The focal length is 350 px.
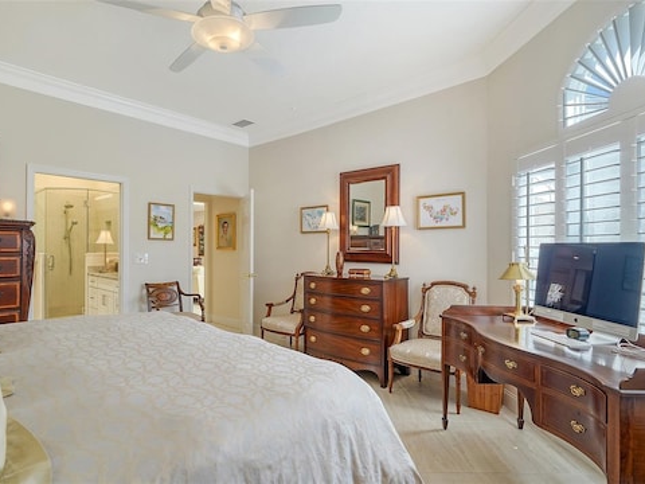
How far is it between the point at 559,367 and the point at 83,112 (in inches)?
176

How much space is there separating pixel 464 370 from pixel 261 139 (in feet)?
13.0

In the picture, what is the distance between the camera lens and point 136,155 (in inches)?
155

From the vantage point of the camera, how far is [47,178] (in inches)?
195

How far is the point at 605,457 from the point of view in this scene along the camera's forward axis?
4.34ft

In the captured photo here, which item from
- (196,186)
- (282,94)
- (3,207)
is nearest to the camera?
(3,207)

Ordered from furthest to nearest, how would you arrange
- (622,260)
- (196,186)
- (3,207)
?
(196,186) > (3,207) > (622,260)

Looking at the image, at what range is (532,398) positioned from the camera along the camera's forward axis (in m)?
1.71

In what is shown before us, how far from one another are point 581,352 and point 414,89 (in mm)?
2848

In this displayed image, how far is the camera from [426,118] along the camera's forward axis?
363 centimetres

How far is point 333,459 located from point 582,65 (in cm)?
267

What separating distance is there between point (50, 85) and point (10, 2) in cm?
125

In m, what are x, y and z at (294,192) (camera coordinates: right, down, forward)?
(-0.39, -0.66, 4.69)

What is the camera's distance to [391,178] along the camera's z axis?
3.83 m

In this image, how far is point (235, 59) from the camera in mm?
3028

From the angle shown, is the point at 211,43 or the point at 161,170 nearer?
the point at 211,43

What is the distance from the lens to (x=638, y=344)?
5.62 feet

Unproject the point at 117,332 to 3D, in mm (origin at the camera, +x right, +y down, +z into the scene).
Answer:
(-1073, 472, 1739)

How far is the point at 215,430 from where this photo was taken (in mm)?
896

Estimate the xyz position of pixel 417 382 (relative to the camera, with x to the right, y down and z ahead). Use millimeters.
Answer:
(885, 1340, 3455)

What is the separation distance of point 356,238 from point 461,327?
1885 mm

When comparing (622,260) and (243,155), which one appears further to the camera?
(243,155)
